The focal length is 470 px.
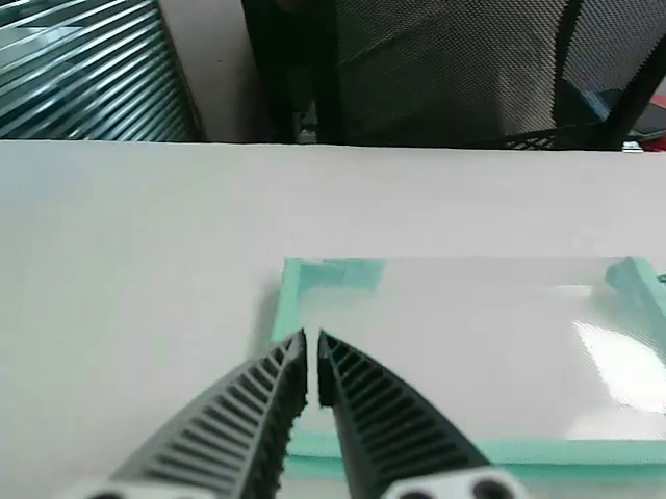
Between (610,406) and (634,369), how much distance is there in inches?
1.22

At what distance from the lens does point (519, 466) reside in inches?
8.40

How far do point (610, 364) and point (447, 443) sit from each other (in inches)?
8.42

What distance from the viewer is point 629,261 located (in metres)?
0.306

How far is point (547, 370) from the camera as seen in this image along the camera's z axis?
0.840 ft

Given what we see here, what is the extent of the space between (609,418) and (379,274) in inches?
5.85

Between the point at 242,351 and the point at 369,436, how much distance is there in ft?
0.620

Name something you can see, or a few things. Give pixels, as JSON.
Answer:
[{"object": "striped panel", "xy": [84, 73]}]

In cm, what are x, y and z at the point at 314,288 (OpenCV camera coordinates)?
(-1.3, 2.4, 31.2)

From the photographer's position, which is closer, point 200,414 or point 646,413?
point 200,414

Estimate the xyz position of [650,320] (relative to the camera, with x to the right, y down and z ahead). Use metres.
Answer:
(0.185, 0.040, 0.275)

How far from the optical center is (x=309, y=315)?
0.296 meters

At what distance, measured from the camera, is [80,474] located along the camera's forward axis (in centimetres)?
22.2

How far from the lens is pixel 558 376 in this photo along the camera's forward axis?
253mm

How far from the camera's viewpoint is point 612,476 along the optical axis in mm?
211

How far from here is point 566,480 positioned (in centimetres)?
21.1
